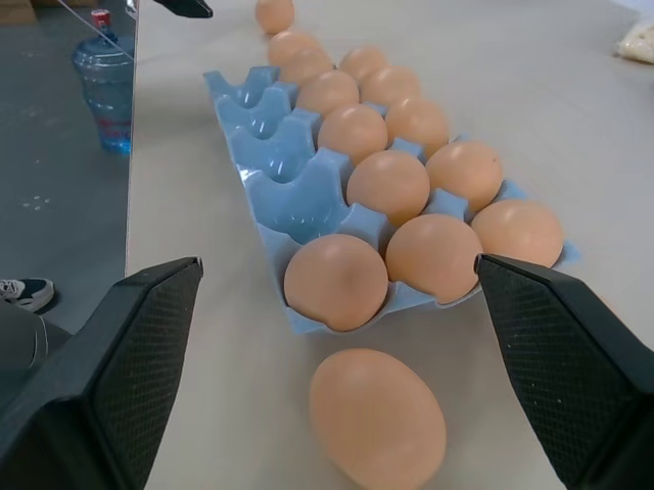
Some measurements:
From the viewpoint of this photo, the point at (360, 424) is 12.7 cm away.
Of the point at (136, 152) and the point at (394, 443), the camera is closer to the point at (394, 443).
The range from the camera to the point at (347, 467) is 12.6 cm.
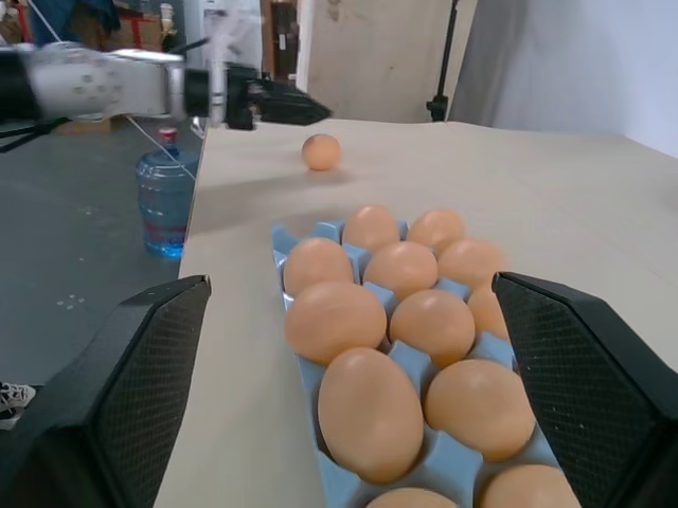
From the viewpoint of this photo, the point at (425, 322) is 20.2 cm away.
Of the point at (93, 108) and the point at (550, 345), the camera is closer to the point at (550, 345).
The range from the camera to the point at (248, 284) is 29.4 cm.
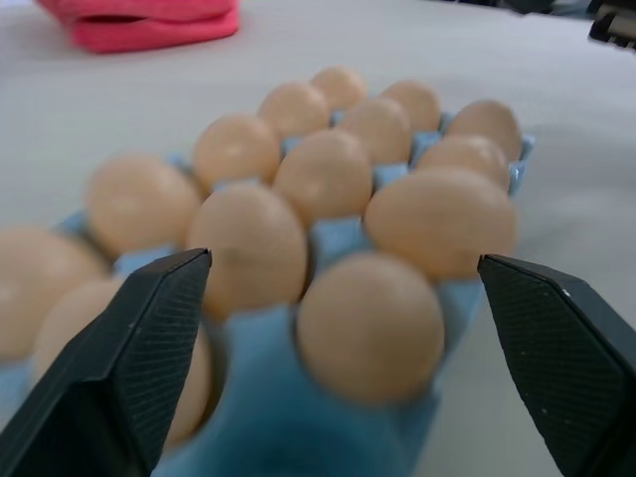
From the viewpoint of this photo, the point at (187, 292) is 8.3 cm away.
Of the point at (234, 125) and the point at (466, 249), the camera is closer to the point at (466, 249).
The range from the camera to the point at (126, 29) is 41.4 cm.
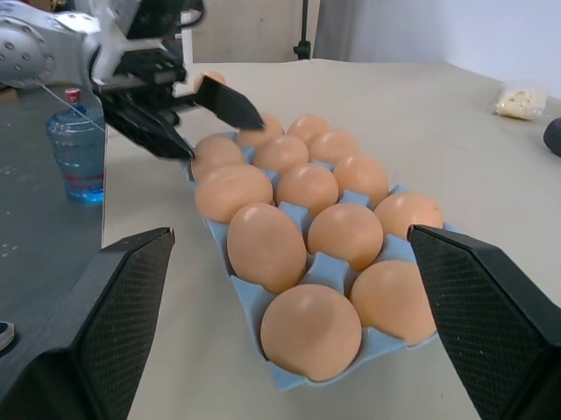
From the viewpoint of this photo, the point at (324, 171) is 23.2 cm away.
Of the point at (122, 156) and the point at (508, 374), the camera is closer to the point at (508, 374).
The range from the camera to the point at (270, 157) is 25.9 cm.
